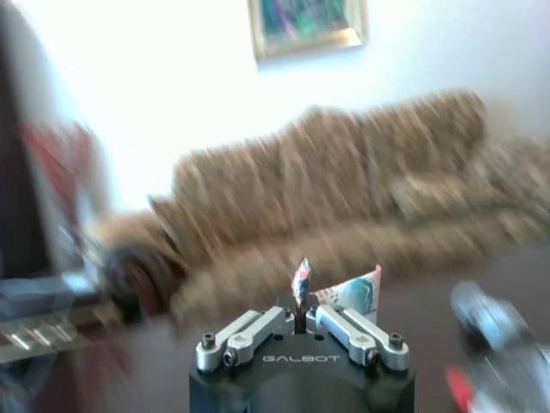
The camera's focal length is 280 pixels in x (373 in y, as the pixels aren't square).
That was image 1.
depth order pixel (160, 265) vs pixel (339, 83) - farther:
pixel (339, 83)
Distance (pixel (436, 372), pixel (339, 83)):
186 centimeters
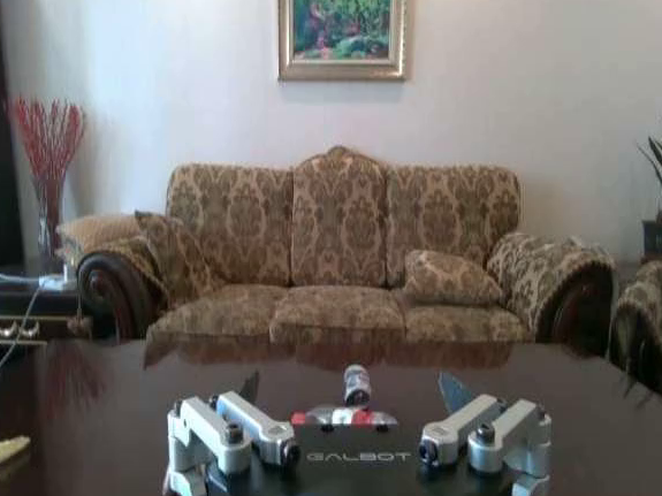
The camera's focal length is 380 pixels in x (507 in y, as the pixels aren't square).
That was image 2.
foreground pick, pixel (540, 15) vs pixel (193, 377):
pixel (193, 377)
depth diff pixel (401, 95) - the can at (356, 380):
158 centimeters
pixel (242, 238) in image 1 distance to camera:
176 centimeters
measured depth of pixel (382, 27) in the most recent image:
235 centimeters
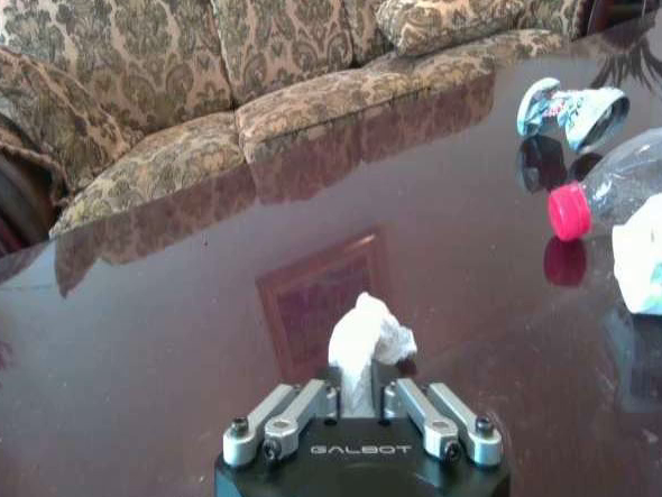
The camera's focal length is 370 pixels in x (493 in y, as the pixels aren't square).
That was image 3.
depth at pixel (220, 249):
42 centimeters
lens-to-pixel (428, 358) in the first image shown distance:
47 centimeters
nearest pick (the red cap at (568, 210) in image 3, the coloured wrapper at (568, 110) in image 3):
the red cap
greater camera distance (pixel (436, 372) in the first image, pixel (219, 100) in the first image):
pixel (219, 100) in the first image
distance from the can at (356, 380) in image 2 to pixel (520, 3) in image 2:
229 centimeters
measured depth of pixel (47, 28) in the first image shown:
206 centimeters
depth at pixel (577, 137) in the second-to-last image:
236 centimeters
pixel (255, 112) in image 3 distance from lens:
120 centimeters
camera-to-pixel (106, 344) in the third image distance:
33 centimeters
